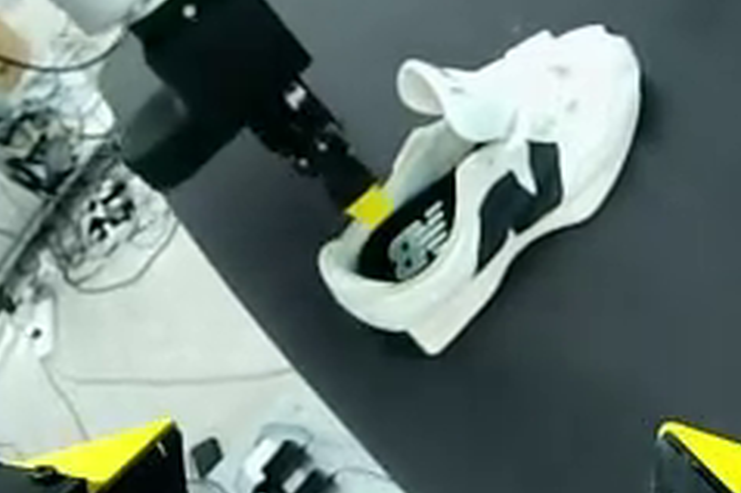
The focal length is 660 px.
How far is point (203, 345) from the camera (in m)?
1.54
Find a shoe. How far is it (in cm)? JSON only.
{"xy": [482, 172], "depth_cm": 42.1}
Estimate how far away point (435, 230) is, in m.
0.48
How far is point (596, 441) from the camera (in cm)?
42.2
